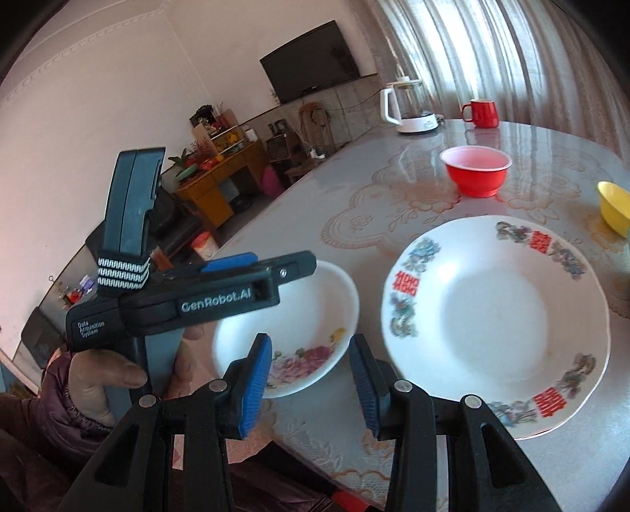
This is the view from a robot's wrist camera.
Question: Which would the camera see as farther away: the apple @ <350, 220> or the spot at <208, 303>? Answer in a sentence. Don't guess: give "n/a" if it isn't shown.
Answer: n/a

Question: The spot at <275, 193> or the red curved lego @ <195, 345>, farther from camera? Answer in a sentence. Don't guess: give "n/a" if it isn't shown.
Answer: n/a

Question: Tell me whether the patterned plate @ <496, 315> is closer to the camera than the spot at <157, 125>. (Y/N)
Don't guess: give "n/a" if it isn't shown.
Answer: Y

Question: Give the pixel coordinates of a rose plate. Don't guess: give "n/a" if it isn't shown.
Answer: <299, 311>

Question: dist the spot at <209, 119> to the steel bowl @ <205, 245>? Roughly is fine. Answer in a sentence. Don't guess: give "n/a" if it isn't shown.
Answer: n/a

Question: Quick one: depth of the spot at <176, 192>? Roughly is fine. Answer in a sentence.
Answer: The camera sees the spot at <176, 192> at a depth of 2.4 metres.

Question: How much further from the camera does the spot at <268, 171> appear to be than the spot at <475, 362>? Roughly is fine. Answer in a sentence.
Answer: The depth of the spot at <268, 171> minus the depth of the spot at <475, 362> comes out to 2.5 metres.

